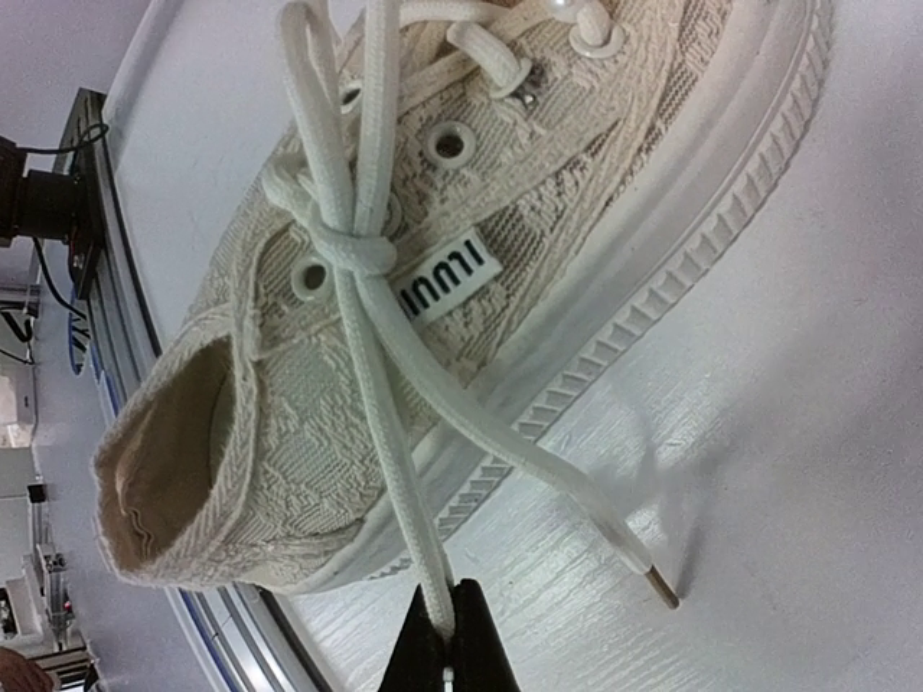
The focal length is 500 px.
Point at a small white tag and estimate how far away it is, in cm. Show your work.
Location: (463, 267)
Opposite edges: (404, 310), (486, 250)
Apparent size = sqrt((486 - 404)**2 + (310 - 250)**2) = 102 px
Physical size ~ 1.6 cm
Depth = focal length * physical size / apparent size = 500 * 1.6 / 102 = 7.8 cm
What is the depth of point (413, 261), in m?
0.076
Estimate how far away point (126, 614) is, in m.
0.317
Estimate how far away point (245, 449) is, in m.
0.083
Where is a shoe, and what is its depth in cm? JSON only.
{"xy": [488, 224], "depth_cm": 7.4}
